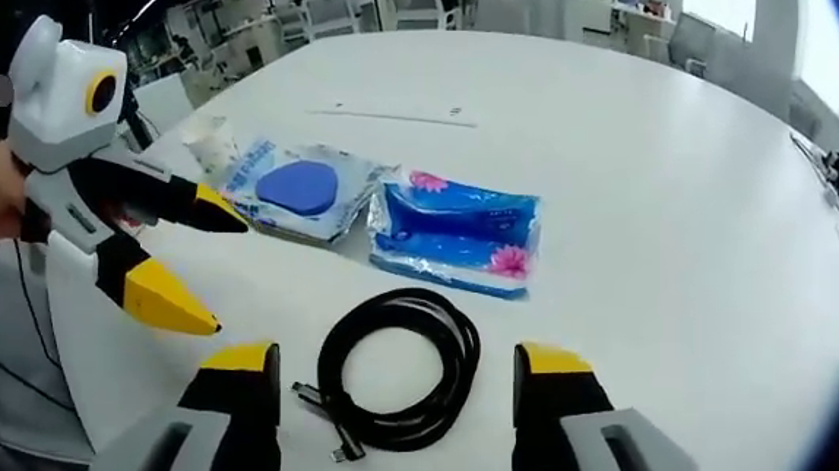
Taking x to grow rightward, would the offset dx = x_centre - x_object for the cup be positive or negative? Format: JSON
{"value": "positive"}
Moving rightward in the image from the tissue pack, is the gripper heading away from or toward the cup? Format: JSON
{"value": "away from"}
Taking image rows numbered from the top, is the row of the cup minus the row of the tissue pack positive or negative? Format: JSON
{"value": "negative"}
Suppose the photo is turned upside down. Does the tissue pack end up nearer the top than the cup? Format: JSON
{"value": "yes"}
